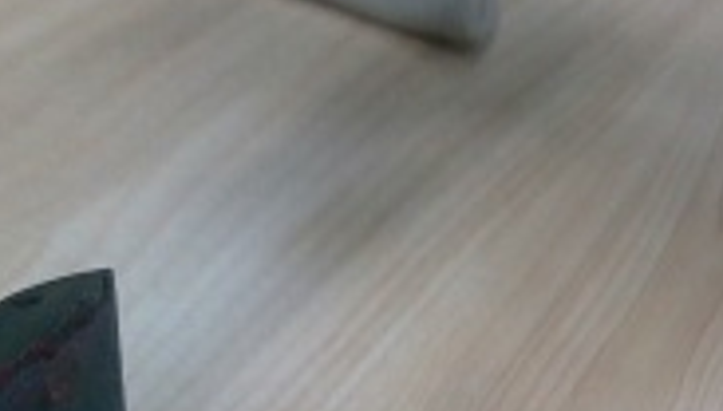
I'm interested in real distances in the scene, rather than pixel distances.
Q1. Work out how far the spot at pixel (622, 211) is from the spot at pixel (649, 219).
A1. Somewhere around 0.009m.

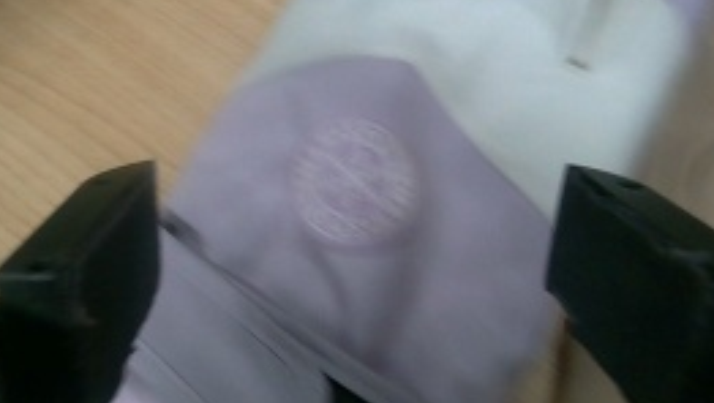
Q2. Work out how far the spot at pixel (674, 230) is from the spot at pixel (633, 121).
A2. Somewhere around 0.073m.

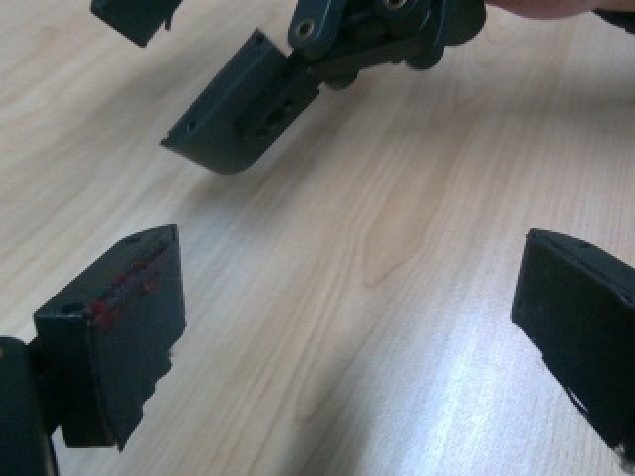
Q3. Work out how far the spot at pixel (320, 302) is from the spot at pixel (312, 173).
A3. Somewhere around 0.066m.

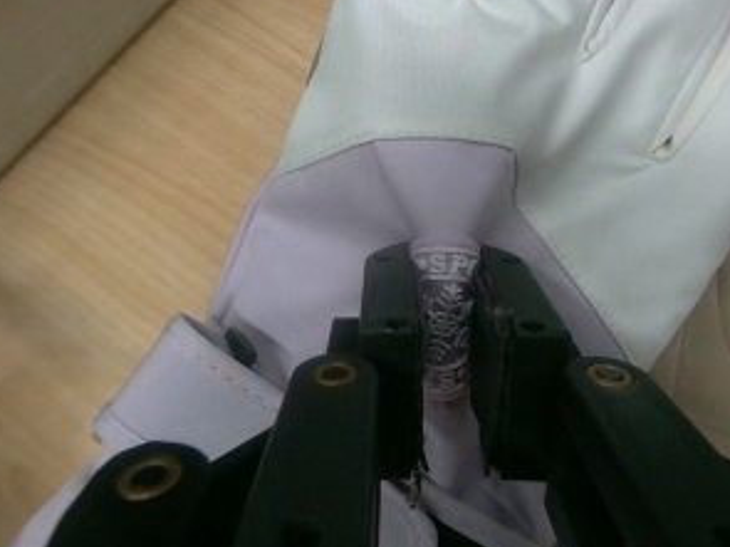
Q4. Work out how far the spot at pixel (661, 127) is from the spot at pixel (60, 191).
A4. Somewhere around 0.251m.

